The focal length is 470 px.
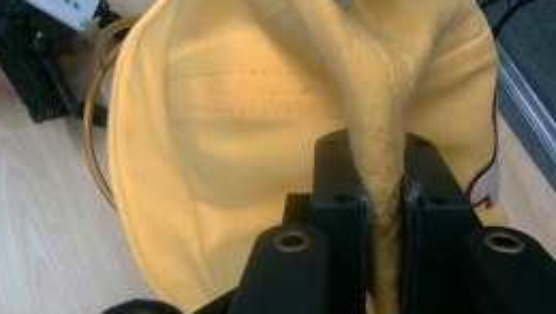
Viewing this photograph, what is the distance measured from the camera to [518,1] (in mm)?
1438

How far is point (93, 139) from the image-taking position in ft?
1.436

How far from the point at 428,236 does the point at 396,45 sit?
43 millimetres

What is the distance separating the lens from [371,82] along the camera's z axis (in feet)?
0.283

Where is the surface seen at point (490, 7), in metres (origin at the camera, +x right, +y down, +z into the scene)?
(0.681, -0.479, 1.415)

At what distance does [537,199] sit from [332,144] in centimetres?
44.6

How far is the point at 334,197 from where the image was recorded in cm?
8.1

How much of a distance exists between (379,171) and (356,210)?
0.013m

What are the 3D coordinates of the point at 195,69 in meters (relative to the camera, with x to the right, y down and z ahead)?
(-0.025, -0.027, 0.145)

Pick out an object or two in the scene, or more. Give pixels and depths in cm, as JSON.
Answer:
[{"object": "yellow fabric", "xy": [236, 107], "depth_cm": 13.6}]

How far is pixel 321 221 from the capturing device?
8.0cm

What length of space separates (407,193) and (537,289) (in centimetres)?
2.9

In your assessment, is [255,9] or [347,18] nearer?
[347,18]

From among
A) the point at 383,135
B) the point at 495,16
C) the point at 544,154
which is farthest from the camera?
the point at 495,16

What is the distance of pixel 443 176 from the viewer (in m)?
0.086

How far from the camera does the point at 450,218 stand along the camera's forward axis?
7.5cm

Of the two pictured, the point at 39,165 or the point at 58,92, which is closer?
the point at 58,92

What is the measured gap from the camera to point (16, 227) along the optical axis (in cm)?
40.7
